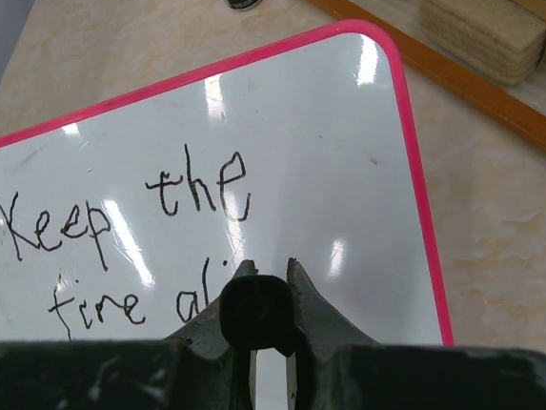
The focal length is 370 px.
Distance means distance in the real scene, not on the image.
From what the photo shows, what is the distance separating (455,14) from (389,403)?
313mm

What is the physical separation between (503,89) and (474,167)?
0.06 m

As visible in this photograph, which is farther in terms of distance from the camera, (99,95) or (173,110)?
(99,95)

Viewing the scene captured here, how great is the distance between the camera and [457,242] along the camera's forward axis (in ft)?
0.92

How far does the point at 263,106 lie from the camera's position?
0.626 ft

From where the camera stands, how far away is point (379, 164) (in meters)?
0.18

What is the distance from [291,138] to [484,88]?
190mm

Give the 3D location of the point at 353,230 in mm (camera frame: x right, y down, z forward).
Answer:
(41, 13, 187)

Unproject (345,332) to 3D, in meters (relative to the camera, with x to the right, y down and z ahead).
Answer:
(0.016, 0.028, 0.080)

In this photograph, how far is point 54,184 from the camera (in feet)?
0.78

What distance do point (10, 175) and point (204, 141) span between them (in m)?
0.14

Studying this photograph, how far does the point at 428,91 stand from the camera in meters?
0.33

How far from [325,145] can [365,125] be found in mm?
21

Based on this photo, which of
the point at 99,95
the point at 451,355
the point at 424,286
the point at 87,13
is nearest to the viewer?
the point at 451,355

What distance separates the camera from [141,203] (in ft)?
0.74

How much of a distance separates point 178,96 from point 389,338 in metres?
0.17

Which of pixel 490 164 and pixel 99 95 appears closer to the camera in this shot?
pixel 490 164

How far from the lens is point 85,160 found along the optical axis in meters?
0.23

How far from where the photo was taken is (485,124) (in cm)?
29.9

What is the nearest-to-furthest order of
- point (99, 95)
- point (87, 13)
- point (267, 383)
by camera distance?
point (267, 383), point (99, 95), point (87, 13)

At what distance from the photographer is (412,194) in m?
0.18

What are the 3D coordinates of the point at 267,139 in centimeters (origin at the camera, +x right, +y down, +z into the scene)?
(-0.3, -3.3, 19.4)

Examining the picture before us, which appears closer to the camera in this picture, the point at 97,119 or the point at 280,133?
the point at 280,133
